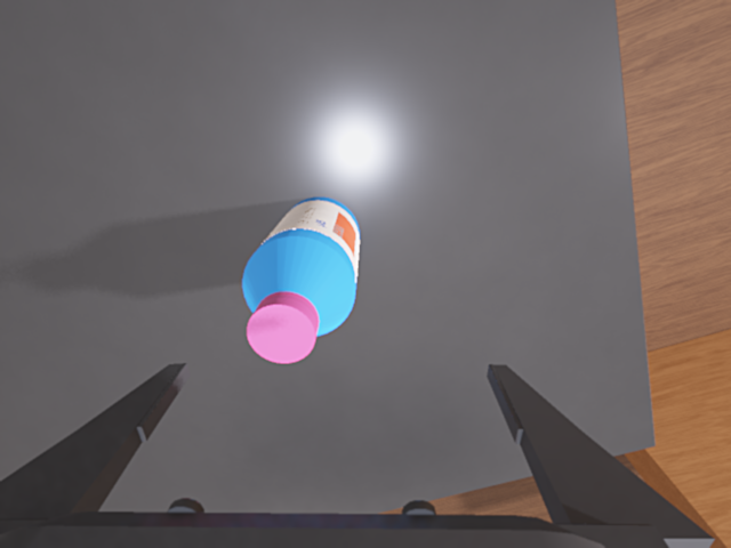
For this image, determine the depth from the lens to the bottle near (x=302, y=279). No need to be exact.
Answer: 18 cm
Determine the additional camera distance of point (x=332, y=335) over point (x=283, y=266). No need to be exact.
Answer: 16 cm
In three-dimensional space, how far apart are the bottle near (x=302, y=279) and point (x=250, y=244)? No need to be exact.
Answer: 14 cm
